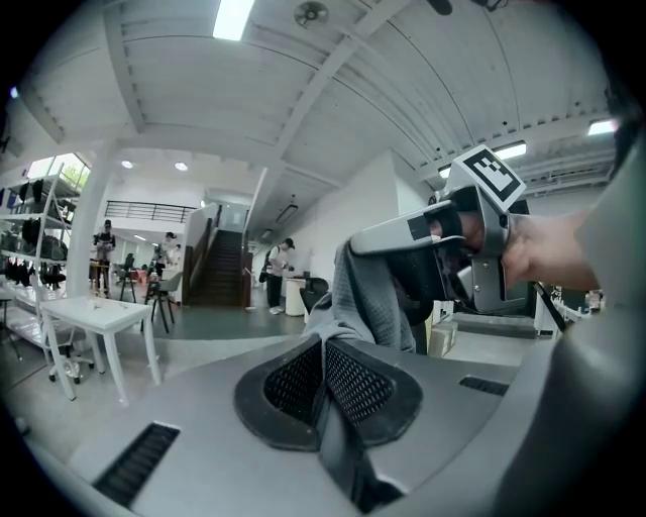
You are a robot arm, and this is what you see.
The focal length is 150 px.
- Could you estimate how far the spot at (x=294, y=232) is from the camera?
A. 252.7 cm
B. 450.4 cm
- B
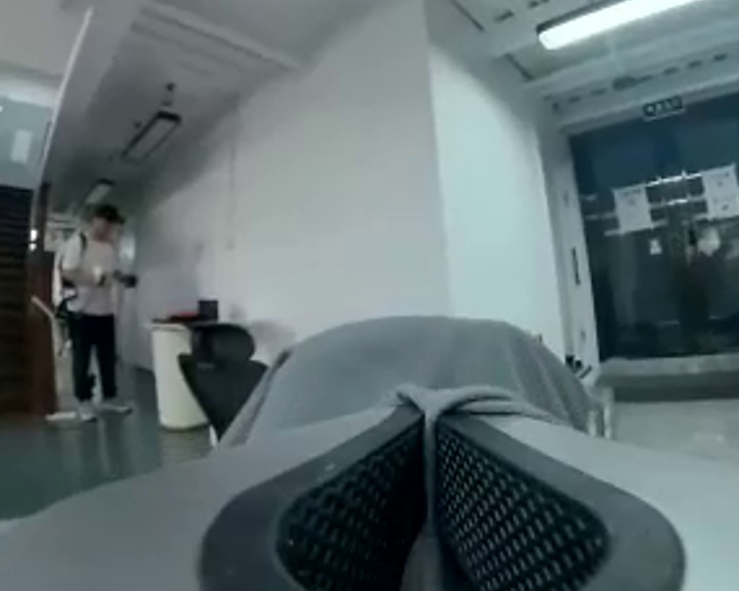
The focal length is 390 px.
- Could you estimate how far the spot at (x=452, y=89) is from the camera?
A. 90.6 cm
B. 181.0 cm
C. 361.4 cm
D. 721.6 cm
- B
